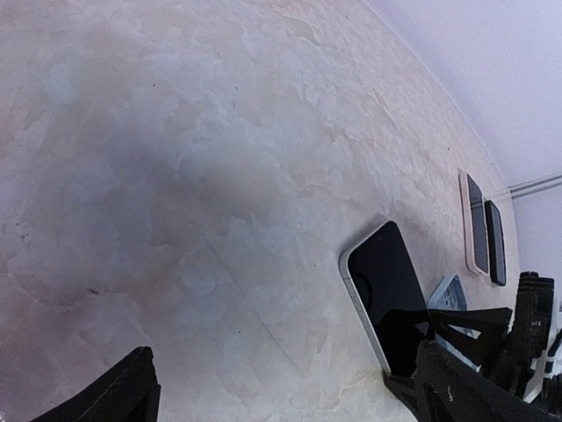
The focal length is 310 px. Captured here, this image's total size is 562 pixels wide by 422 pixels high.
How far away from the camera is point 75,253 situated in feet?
0.368

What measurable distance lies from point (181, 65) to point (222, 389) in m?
0.182

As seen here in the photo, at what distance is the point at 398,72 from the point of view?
0.365 metres

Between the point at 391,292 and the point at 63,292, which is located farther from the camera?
the point at 391,292

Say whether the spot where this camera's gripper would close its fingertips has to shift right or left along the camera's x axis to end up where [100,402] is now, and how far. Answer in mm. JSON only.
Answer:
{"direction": "left", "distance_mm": 47}

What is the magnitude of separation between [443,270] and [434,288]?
3.3 cm

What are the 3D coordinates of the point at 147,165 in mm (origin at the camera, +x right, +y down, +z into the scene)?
(-66, -23, 142)

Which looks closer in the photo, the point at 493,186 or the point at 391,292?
the point at 391,292

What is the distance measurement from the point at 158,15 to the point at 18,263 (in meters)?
0.166

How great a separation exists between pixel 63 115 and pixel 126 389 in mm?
124

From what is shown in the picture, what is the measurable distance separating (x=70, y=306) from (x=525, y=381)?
27.6 cm

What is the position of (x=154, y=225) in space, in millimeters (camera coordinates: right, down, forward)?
(-60, 7, 138)

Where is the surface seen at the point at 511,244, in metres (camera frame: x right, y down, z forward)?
(0.548, 0.079, 0.598)

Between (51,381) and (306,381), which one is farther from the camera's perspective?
(306,381)

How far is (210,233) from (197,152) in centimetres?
4.4

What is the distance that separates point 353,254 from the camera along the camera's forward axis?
21.1cm

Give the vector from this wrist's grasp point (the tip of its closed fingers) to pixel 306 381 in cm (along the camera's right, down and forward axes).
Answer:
(1.4, 5.2, 7.5)

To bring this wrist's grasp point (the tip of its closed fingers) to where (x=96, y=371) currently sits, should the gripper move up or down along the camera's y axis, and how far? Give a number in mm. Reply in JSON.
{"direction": "down", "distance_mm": 17}

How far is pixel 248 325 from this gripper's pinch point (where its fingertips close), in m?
0.065

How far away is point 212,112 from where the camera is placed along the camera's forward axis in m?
0.173

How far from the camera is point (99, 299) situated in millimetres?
114

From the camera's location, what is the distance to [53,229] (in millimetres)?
108

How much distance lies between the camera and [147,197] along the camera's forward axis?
139mm

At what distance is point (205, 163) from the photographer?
16.3cm

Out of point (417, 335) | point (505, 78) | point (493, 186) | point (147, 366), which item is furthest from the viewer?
point (493, 186)

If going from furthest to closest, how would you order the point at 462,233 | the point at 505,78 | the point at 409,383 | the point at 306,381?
the point at 505,78, the point at 462,233, the point at 409,383, the point at 306,381

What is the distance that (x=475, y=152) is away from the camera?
526mm
